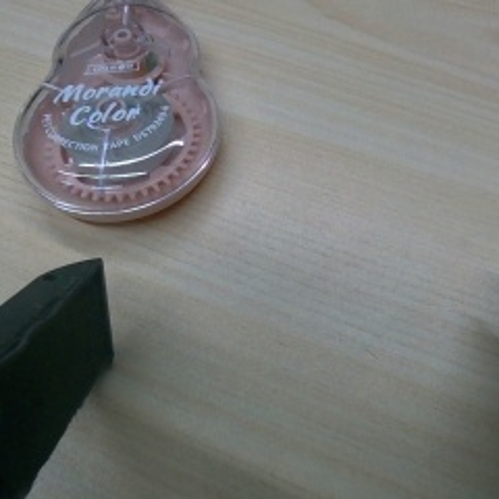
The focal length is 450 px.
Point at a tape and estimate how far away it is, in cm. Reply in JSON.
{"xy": [115, 129], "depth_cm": 10.8}
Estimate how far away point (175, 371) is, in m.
0.098
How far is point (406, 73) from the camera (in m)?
0.141
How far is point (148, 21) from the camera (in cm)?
13.1
